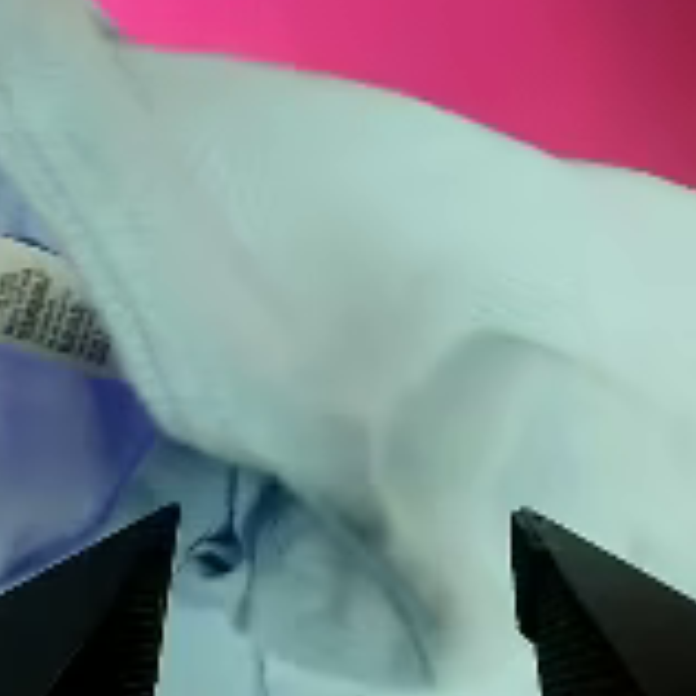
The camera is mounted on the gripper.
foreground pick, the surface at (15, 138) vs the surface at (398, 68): The surface at (15, 138).
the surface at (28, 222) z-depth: 22.0 cm.
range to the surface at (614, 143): 31.7 cm.
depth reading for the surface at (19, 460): 22.9 cm.
